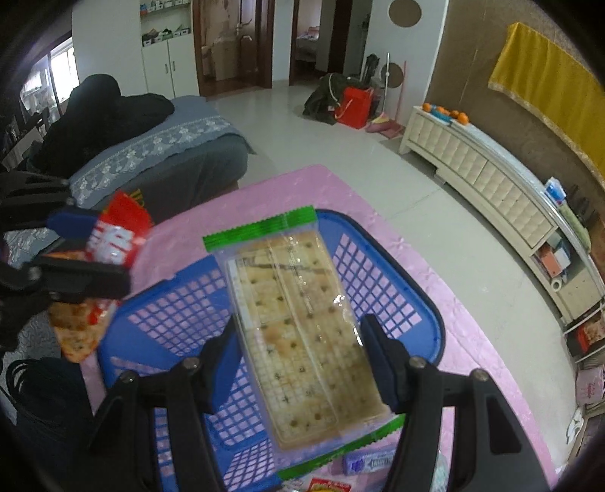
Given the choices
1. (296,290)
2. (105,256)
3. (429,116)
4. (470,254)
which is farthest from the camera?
(429,116)

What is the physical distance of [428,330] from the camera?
5.98 inches

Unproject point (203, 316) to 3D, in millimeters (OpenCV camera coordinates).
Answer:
(-102, 61, 214)

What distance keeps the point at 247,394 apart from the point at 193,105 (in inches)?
37.52

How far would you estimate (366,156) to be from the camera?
128.7 cm

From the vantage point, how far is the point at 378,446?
17.8 cm

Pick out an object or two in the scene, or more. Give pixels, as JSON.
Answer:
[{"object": "small purple pack", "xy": [369, 463]}]

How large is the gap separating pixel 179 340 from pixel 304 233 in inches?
7.59

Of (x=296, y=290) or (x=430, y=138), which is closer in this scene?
(x=296, y=290)

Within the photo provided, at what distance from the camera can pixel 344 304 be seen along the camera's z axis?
0.312 ft

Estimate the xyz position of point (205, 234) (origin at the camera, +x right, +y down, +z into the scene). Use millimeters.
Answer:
(-147, -34, 323)

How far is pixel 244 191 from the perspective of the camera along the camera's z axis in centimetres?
38.5

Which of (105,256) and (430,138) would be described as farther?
(430,138)

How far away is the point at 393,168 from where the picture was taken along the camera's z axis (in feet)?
4.034

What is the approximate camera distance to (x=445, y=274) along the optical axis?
2.736ft

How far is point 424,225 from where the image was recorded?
0.977 meters

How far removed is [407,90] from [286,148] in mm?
1054

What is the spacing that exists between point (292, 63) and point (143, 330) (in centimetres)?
291.1
